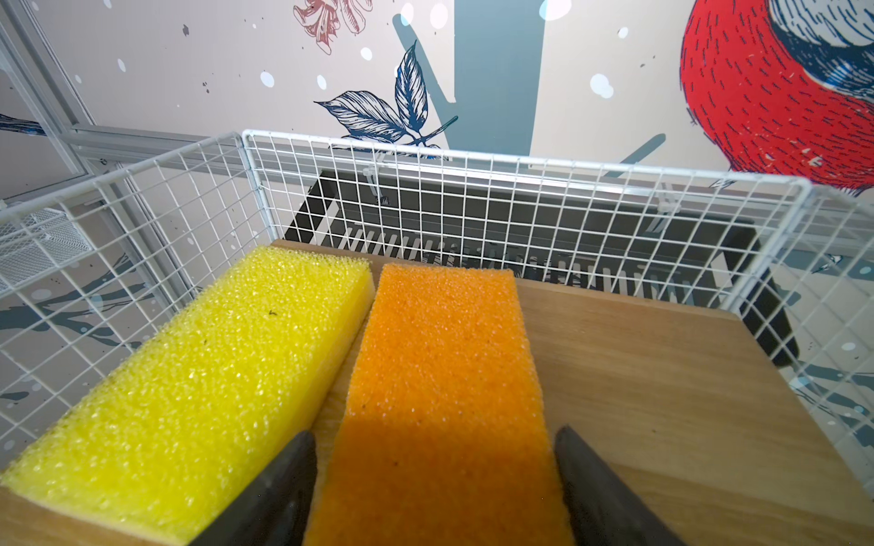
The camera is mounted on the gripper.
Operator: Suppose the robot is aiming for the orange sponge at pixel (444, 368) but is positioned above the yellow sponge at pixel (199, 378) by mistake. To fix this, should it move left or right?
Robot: Right.
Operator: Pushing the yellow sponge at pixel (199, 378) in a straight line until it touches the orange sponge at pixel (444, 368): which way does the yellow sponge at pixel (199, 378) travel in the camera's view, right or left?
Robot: Right.
